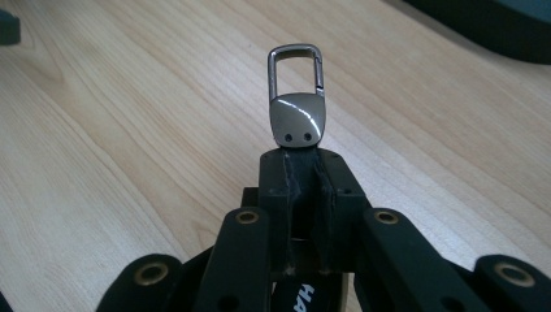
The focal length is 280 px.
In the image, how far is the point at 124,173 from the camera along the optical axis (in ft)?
0.557

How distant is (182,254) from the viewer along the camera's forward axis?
15.4 cm

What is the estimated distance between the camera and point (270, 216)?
0.073 m

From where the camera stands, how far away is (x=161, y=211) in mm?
162

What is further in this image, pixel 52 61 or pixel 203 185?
pixel 52 61

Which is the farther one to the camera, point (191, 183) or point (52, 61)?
point (52, 61)

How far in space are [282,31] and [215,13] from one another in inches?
2.02

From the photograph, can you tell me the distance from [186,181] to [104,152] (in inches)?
2.24

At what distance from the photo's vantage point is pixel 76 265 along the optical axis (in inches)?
6.12

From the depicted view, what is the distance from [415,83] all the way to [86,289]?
225 mm

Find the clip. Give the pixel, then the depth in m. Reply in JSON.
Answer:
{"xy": [296, 113], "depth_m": 0.082}

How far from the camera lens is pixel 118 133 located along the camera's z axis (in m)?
0.178

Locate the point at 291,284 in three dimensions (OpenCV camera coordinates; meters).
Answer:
(0.005, 0.036, 0.078)

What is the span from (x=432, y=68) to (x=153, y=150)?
18.2 cm

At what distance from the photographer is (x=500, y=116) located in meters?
0.167

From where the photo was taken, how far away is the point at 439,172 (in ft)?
0.525

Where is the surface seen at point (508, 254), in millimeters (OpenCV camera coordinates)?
(122, 51, 146)

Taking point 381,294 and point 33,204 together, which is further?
point 33,204
